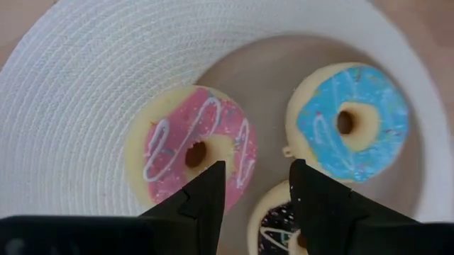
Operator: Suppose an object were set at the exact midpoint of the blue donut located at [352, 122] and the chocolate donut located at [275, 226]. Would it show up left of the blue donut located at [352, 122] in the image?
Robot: yes
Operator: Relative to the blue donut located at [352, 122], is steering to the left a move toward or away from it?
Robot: away from
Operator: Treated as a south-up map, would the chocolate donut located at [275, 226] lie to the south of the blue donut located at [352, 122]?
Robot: no
